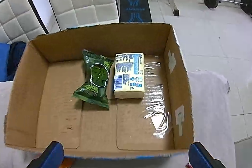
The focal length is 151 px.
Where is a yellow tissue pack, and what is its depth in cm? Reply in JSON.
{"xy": [129, 75], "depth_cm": 31.8}
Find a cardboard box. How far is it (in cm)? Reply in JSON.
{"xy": [16, 95], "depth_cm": 27.1}
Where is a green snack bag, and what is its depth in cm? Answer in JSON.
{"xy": [96, 79], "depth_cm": 32.6}
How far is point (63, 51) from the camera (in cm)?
36.4
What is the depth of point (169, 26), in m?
0.295
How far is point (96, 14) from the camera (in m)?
0.858
